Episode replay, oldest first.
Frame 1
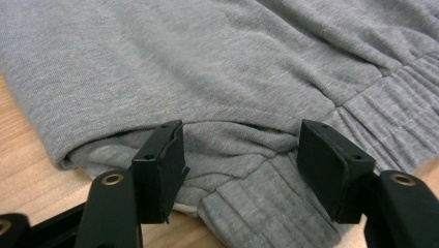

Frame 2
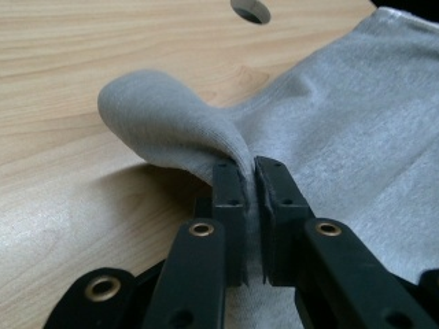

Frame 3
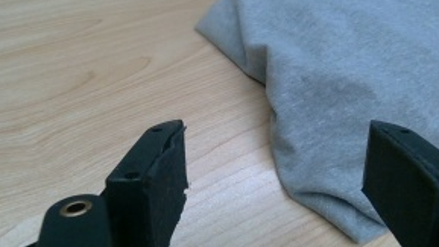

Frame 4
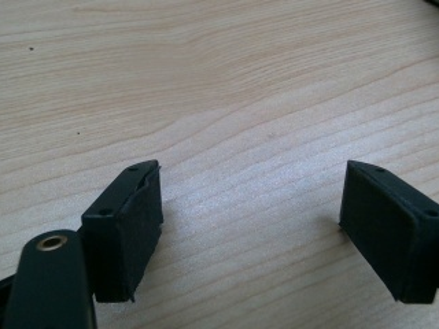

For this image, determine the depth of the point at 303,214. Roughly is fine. 11 centimeters, roughly.
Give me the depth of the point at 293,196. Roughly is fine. The point at 293,196 sits about 11 centimeters away.
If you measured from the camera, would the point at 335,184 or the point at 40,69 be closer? The point at 335,184 is closer.
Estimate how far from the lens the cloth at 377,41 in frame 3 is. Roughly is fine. Close to 22 centimeters.
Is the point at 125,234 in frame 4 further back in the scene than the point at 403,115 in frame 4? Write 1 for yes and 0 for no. 0
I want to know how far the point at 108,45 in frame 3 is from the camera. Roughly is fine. It's about 27 centimeters away.
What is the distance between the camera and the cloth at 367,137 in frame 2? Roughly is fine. Looks like 16 centimeters.
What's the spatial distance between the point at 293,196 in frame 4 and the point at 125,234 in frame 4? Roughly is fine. 7 centimeters
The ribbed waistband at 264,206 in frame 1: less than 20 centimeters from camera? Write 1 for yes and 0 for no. 1
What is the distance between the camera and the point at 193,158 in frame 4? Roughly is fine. Depth: 12 centimeters.
